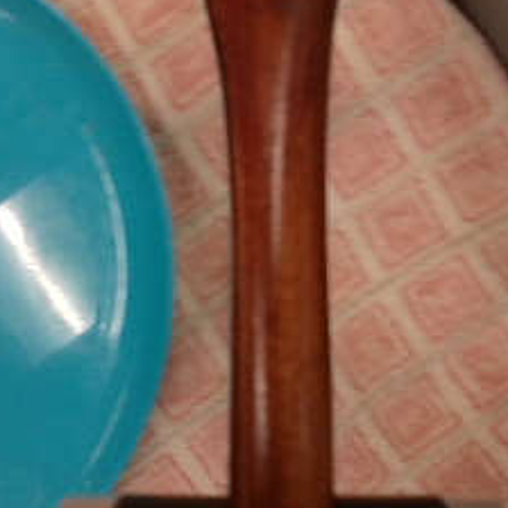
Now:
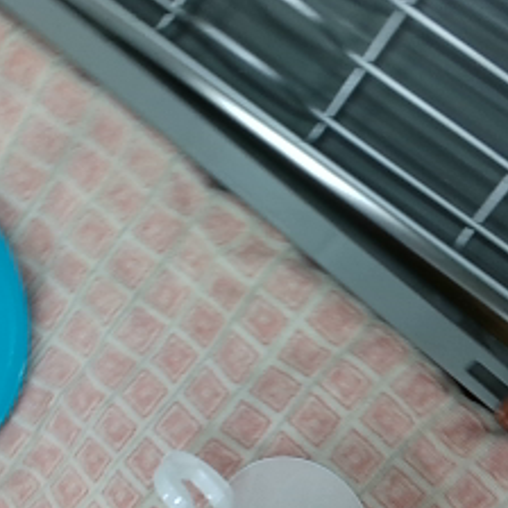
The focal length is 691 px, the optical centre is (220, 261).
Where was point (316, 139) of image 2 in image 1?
out of view
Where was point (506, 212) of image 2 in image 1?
out of view
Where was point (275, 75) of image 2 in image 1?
out of view
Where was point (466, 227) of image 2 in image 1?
out of view
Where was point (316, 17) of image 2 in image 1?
out of view
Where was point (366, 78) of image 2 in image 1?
out of view
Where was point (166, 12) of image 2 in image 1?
out of view
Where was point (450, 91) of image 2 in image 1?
out of view
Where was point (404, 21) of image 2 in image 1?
out of view
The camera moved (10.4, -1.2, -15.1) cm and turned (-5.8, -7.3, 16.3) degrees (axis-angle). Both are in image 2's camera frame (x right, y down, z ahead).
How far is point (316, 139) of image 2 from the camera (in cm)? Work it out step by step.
Match in image 1: out of view, so can't triangulate
Depth by eye ≈ 34.8 cm
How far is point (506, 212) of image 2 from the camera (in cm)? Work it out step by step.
Match in image 1: out of view, so can't triangulate
Depth by eye ≈ 33.2 cm
